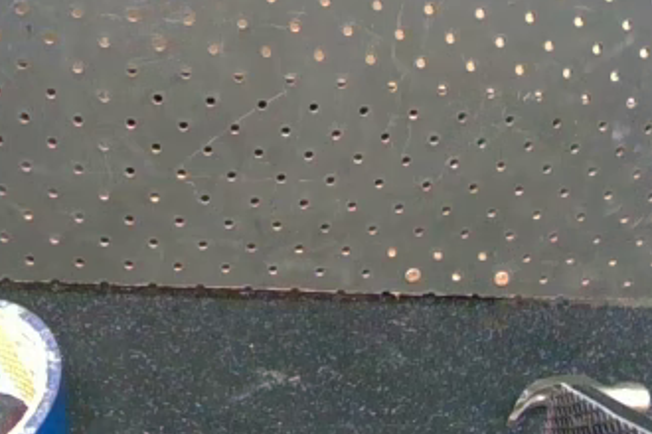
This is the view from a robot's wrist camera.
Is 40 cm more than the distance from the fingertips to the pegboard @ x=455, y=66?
yes
